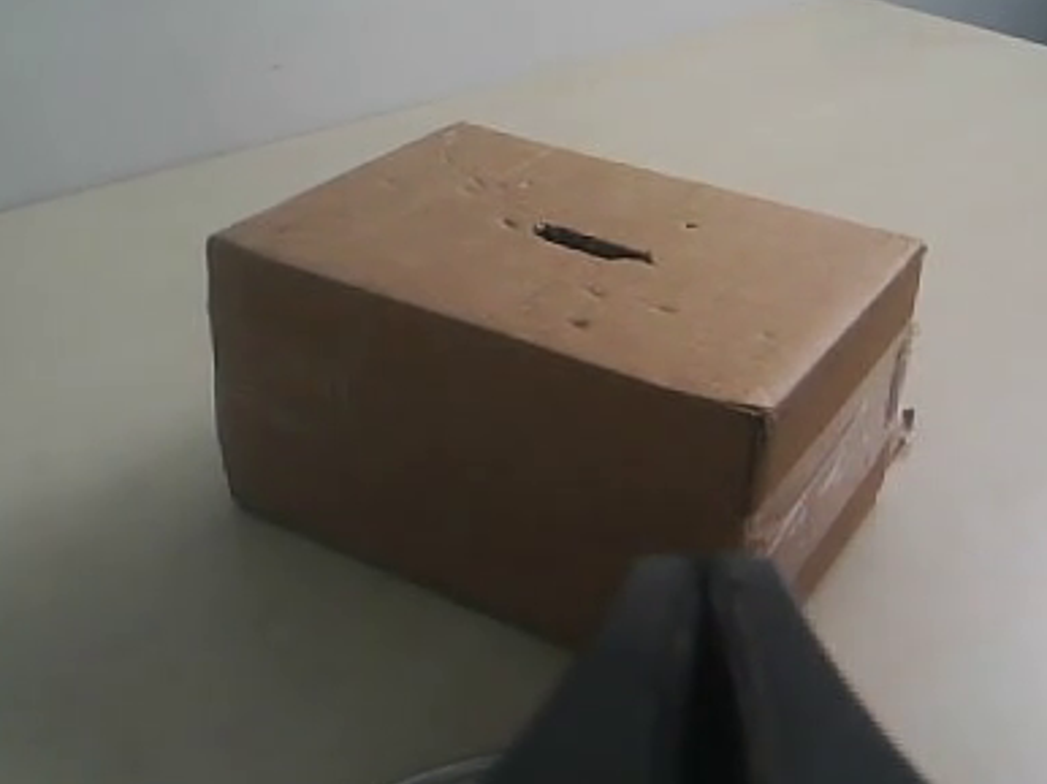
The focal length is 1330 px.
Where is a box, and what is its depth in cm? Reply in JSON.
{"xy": [519, 370], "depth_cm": 37.3}
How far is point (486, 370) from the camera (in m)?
0.379
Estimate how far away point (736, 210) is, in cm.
45.6
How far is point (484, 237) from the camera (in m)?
0.425
